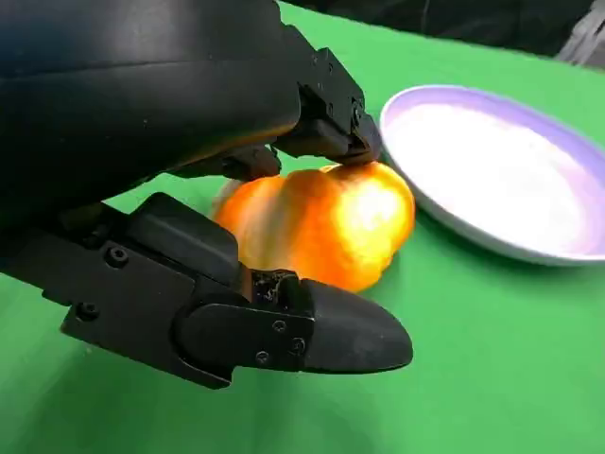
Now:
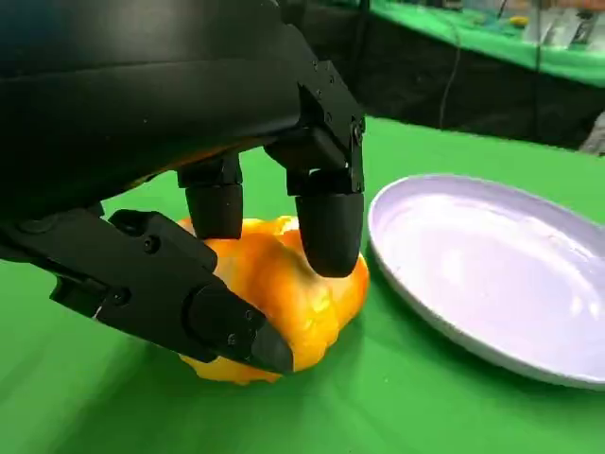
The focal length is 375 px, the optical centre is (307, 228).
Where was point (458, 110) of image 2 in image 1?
[442, 13]
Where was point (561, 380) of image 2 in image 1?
[550, 260]
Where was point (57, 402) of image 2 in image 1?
hidden
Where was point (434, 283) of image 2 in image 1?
[440, 187]
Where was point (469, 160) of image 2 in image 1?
[461, 69]
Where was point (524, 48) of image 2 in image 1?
out of view
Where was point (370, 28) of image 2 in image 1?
out of view
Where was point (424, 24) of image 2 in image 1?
out of view
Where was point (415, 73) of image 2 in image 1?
out of view
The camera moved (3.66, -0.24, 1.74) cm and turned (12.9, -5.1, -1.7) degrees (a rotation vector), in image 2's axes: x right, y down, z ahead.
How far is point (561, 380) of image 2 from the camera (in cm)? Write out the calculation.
In image 1: (550, 260)
Lens distortion: small
Without the rotation = (550, 260) rotated by (-12.9, 5.1, 1.7) degrees = (612, 362)
Disparity in x = 612 - 561 = 51 px
Pixels from centre = 612 - 307 = 305 px
Depth = (focal length * move right - pixels from centre * move ahead) / disparity = (375 * 3.66 - 305 * 1.74) / 51 = (1372.5 - 530.7) / 51 = 841.8 / 51 = 16.5 cm
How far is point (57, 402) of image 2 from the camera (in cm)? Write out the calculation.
In image 1: hidden, so can't triangulate
Depth ≈ 14.8 cm
